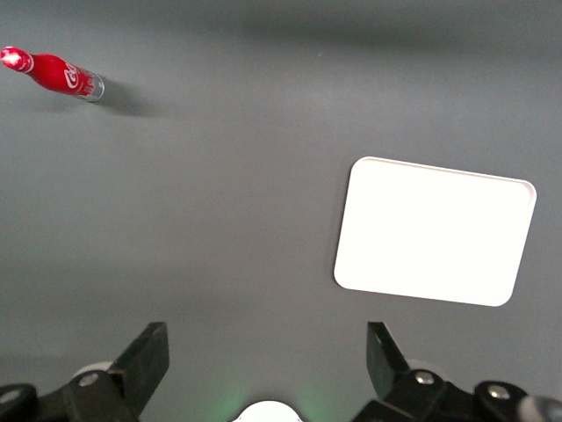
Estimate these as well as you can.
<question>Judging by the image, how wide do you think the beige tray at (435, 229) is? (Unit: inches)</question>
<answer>~10.4 inches</answer>
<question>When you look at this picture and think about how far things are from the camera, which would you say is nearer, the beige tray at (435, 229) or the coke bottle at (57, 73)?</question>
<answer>the coke bottle</answer>
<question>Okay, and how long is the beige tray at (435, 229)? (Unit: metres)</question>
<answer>~0.379 metres</answer>
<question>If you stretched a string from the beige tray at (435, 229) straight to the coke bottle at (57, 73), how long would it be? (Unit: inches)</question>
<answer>~27.4 inches</answer>
